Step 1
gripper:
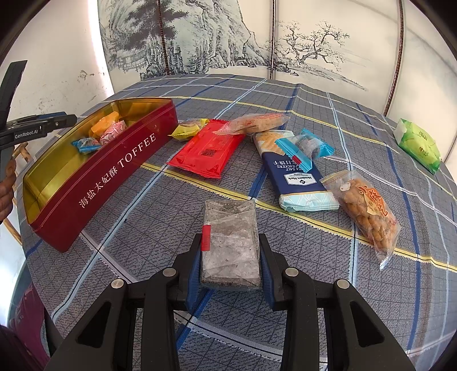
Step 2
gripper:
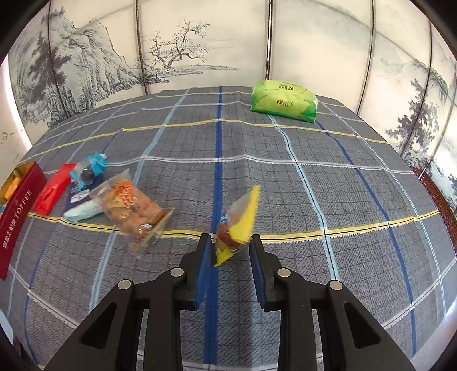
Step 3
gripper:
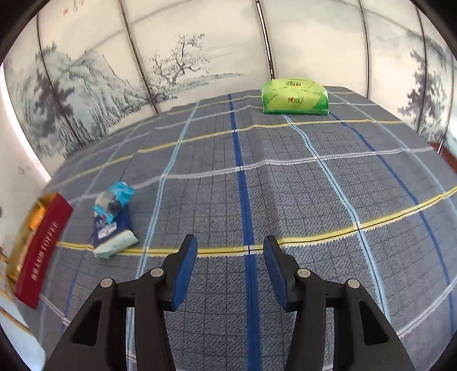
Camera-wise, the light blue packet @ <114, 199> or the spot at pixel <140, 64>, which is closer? the light blue packet @ <114, 199>
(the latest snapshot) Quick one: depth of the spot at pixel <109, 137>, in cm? 52.8 cm
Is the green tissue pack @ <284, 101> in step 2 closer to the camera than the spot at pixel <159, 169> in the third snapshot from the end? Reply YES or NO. NO
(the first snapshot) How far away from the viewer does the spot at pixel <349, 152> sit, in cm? 21.1 cm
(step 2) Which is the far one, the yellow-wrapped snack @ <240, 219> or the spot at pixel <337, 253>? the spot at pixel <337, 253>
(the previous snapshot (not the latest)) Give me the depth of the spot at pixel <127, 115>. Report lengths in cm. 36.3 cm
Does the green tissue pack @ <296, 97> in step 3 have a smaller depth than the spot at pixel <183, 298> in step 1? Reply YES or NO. NO
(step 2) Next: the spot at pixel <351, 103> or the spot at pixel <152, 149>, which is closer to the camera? the spot at pixel <152, 149>
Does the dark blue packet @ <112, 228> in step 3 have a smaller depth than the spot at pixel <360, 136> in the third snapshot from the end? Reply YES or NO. YES
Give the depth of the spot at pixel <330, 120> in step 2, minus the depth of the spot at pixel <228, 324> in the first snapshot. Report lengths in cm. 25.3 cm
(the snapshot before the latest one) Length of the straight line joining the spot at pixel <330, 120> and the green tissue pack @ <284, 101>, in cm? 14.2 cm
